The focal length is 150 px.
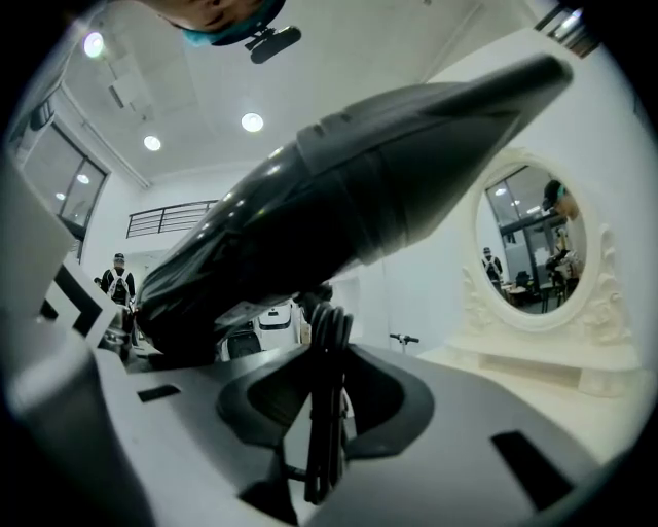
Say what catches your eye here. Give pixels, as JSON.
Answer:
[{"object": "table", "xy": [534, 360]}, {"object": "coiled black cord", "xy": [326, 349]}]

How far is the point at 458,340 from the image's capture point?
21.82 inches

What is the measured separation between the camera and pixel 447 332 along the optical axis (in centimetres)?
65.5

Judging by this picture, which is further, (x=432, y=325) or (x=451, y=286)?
(x=432, y=325)

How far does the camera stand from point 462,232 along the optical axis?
588 mm

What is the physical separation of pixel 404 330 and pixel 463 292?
21.65 inches

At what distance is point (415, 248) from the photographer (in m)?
0.919

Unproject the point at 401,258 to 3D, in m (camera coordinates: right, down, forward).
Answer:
(0.515, -0.040, 1.065)

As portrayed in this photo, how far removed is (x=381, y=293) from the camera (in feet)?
4.024

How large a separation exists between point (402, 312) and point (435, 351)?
0.405m

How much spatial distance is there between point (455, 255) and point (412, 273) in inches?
13.41

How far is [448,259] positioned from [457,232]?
0.145m

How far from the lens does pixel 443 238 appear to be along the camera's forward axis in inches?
27.61

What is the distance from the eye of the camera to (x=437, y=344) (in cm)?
70.8

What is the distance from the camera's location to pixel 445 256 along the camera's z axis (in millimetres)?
694

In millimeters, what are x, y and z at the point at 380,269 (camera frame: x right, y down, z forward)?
(422, 40, 1255)
